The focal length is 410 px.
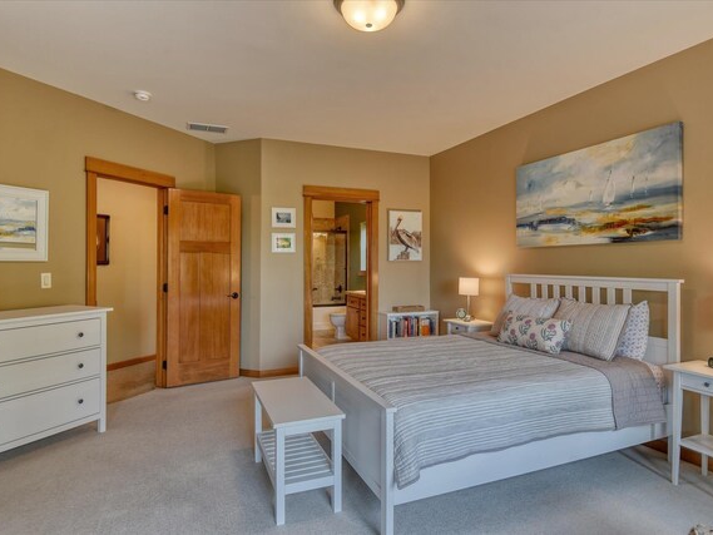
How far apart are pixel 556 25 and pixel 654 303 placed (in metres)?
1.98

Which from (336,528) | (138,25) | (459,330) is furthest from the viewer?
(459,330)

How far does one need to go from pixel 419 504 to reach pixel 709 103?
3035 mm

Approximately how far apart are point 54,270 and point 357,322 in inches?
163

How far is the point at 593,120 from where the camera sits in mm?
3302

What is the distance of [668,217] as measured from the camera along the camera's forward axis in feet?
9.16

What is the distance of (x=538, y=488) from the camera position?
2.39 metres

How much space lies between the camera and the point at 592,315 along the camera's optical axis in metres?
2.89

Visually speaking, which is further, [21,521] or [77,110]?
[77,110]

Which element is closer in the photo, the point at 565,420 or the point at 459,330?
the point at 565,420

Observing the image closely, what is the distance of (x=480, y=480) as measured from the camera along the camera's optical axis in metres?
2.09

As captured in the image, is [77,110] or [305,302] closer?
[77,110]

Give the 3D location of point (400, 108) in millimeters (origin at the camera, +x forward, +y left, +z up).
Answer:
(3748, -399, 1441)

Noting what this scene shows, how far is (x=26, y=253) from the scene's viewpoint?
3229mm

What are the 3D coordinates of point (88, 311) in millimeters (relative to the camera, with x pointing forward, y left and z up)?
(3083, 1962, -321)

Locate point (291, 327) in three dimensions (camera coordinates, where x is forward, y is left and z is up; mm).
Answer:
(4867, 759, -703)

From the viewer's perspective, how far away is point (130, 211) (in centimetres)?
524

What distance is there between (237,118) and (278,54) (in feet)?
4.61

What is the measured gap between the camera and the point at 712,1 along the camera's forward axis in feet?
7.17

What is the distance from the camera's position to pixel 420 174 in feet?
18.0

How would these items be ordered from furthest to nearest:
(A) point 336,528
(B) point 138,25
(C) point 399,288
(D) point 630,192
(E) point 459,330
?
(C) point 399,288
(E) point 459,330
(D) point 630,192
(B) point 138,25
(A) point 336,528

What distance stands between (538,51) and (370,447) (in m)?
2.68

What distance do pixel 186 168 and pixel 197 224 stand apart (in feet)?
2.32
